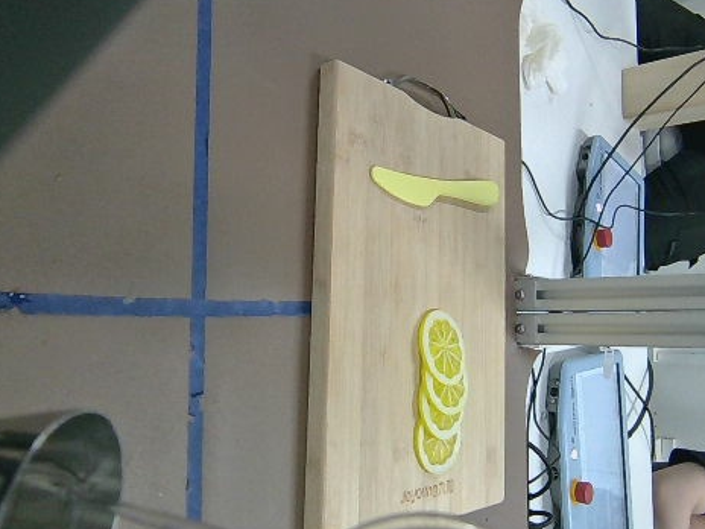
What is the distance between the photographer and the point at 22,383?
1.059 feet

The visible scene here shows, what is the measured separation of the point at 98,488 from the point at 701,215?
4.832ft

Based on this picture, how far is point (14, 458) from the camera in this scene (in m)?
0.139

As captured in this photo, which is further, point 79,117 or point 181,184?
point 181,184

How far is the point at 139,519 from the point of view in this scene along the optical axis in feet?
1.167

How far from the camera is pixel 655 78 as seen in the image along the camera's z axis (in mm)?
1228

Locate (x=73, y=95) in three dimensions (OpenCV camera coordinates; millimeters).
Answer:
(-138, -84, 350)

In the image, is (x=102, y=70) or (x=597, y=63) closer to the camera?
(x=102, y=70)

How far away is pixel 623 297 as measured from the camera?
0.613m

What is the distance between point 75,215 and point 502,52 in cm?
49.0

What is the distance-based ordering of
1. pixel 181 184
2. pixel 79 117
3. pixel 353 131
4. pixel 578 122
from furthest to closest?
pixel 578 122 > pixel 353 131 > pixel 181 184 > pixel 79 117

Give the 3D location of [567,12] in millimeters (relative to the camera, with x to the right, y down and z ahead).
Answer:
(334, -391, 1091)

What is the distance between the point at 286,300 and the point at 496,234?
254 millimetres

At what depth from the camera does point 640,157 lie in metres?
1.292

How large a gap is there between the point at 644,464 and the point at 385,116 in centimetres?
98.4

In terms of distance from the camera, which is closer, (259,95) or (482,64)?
(259,95)

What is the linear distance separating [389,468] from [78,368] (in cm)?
24.2

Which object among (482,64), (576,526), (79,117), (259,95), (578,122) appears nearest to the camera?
(79,117)

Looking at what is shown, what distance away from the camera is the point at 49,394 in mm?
332

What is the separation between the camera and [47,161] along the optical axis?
338mm

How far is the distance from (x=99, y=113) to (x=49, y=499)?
9.70 inches

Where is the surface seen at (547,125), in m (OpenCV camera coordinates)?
(0.281, -0.200, 1.010)

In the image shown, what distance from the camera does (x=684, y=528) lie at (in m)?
1.274
